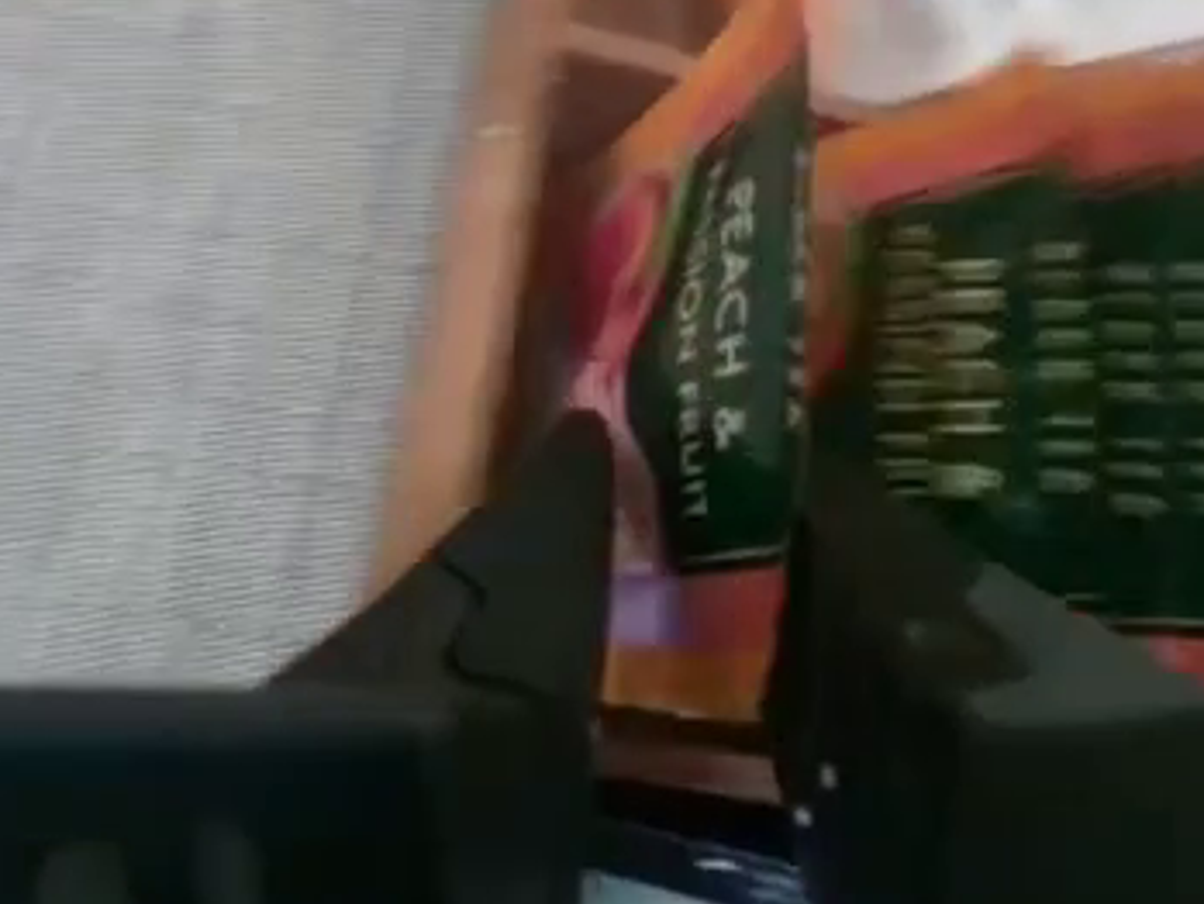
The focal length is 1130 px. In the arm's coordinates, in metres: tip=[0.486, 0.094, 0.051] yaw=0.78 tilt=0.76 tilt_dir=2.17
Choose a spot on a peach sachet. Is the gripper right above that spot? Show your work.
Peach sachet: at (715, 353)
Spot straight below the gripper: (673, 491)
Error right in the picture ≈ -0.002 m
Error up in the picture ≈ 0.005 m
Picture right, in the arm's axes = (cos(yaw), sin(yaw)) = (cos(0.78), sin(0.78)) = (0.711, 0.703)
Picture up, in the arm's axes = (-sin(yaw), cos(yaw)) = (-0.703, 0.711)
Move = error right × picture right + error up × picture up = -0.002 × (0.711, 0.703) + 0.005 × (-0.703, 0.711) = (-0.005, 0.002) m
Goal = tip + move = (0.486, 0.094) + (-0.005, 0.002) = (0.481, 0.096) m
Length of the move = √((-0.005)² + 0.002²) = 0.005 m
Lined up (within 0.02 m)? 0.005 < 0.02, so yes
